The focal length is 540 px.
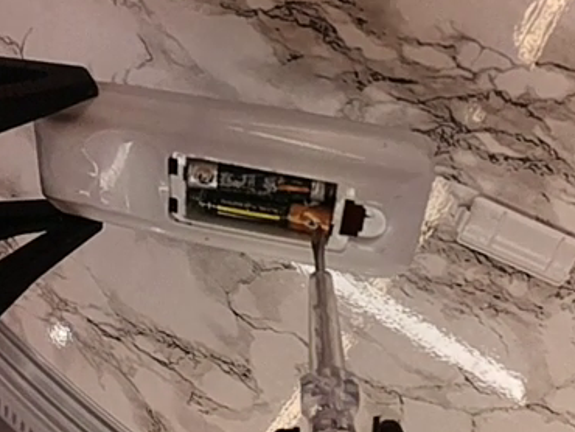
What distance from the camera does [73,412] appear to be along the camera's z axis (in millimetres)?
390

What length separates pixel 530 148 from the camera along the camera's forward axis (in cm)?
21.6

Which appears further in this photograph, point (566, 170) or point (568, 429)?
point (568, 429)

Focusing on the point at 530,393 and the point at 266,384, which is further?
the point at 266,384

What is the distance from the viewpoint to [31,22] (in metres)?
0.303

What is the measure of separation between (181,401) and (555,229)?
0.252 meters

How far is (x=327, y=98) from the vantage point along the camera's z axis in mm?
245

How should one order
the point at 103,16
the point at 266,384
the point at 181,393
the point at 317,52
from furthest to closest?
the point at 181,393 > the point at 266,384 > the point at 103,16 > the point at 317,52

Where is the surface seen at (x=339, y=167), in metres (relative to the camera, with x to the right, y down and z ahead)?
(0.015, -0.014, 0.151)

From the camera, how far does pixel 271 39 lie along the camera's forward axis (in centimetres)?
24.7

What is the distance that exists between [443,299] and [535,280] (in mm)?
45

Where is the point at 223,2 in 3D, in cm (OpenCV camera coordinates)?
(-3.3, -10.6, 25.1)

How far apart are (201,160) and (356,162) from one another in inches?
1.79

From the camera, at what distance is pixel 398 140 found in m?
0.152

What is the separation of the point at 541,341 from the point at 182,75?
22.6 centimetres

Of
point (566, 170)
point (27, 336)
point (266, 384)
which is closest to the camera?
point (566, 170)

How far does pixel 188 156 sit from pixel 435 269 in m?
0.142

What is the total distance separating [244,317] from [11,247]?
0.195 metres

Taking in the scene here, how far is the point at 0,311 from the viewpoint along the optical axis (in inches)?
6.42

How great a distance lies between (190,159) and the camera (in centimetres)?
15.7

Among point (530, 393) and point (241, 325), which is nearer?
point (530, 393)

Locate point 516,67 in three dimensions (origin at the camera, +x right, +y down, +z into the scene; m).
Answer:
(0.098, -0.063, 0.209)

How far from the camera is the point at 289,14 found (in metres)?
0.240
